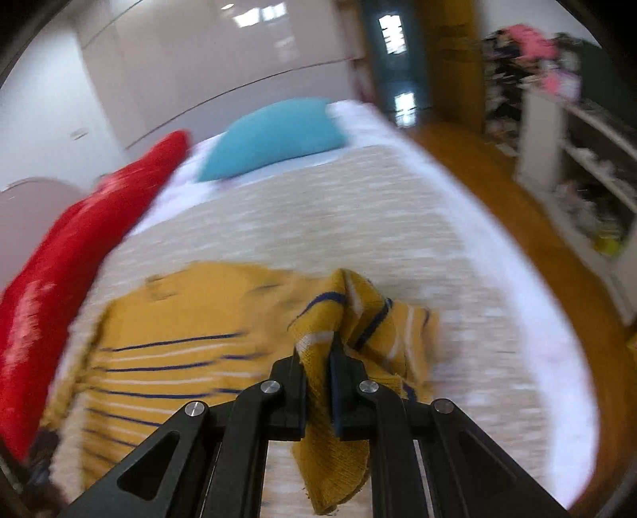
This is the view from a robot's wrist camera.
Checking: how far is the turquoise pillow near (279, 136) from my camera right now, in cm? 57.5 cm
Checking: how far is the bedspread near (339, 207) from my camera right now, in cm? 42.1 cm
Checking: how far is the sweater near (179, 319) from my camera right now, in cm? 34.1 cm
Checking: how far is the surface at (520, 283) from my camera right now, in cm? 24.2 cm
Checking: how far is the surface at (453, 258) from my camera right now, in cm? 29.1 cm
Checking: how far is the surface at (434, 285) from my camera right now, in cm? 27.8 cm
